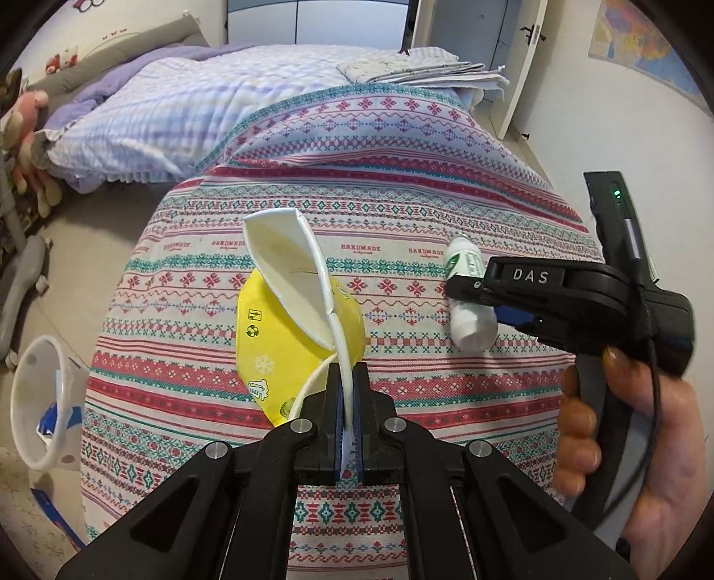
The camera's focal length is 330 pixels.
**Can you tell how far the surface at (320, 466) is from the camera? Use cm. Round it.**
Approximately 6 centimeters.

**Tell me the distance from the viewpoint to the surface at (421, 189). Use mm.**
361 millimeters, roughly.

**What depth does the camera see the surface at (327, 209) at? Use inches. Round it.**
About 13 inches.

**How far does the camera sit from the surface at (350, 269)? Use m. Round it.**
Around 0.28 meters.

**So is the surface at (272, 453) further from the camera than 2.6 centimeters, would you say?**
yes

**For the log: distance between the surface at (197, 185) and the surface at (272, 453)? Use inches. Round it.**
They're about 16 inches apart.

